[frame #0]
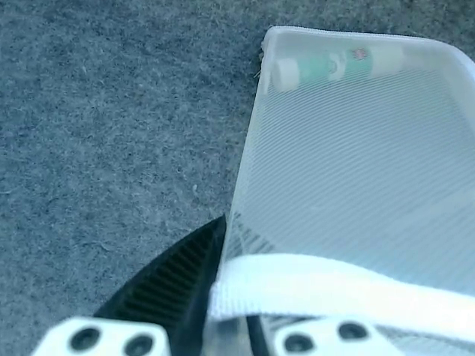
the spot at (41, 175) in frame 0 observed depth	24.5 centimetres
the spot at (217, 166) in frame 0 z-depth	24.8 centimetres
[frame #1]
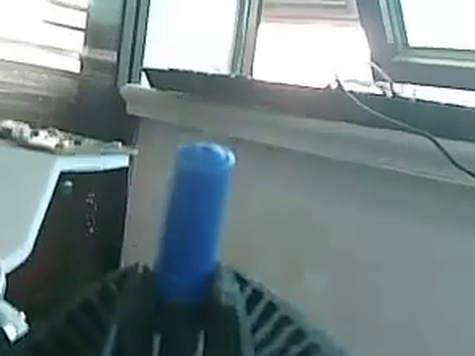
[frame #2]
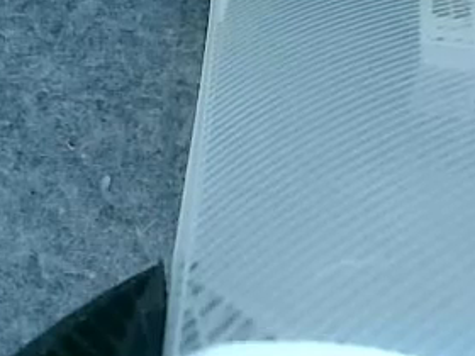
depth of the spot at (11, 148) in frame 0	24.3 centimetres
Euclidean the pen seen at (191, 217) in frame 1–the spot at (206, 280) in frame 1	1.2 centimetres
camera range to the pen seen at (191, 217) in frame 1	12.1 centimetres
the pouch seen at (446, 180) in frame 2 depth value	24.4 centimetres
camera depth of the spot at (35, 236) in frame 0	24.8 centimetres
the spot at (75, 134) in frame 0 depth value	24.4 centimetres
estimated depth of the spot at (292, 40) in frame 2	25.4 centimetres
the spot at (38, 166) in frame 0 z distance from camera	24.5 centimetres
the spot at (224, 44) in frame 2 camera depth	25.1 centimetres
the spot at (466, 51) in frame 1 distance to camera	86.2 centimetres
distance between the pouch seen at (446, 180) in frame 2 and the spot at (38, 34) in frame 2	14.1 centimetres
